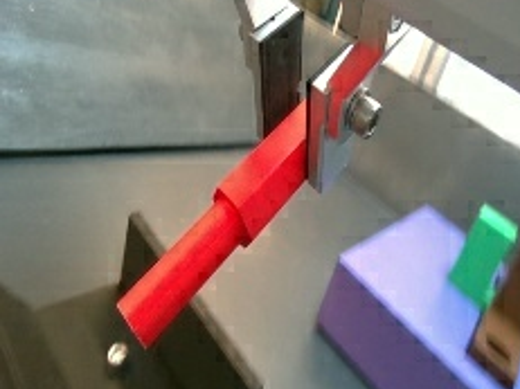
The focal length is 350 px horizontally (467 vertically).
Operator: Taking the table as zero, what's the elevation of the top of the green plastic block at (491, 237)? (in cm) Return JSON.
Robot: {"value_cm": 10.8}
